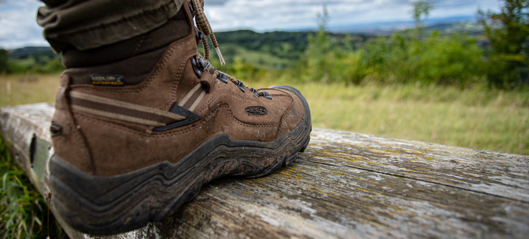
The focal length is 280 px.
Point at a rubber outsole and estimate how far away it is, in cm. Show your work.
Pixel: (166, 181)
Edges: (58, 210), (308, 138)
Apparent size = √((308 − 58)² + (210 − 138)²) = 260 px
Actual size ≈ 27.0 cm
Distance from the camera = focal length × actual size ÷ apparent size = 280 × 27.0 ÷ 260 = 29.1 cm
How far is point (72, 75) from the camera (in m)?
0.28
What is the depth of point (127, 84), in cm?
28.5
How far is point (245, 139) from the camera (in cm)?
38.7
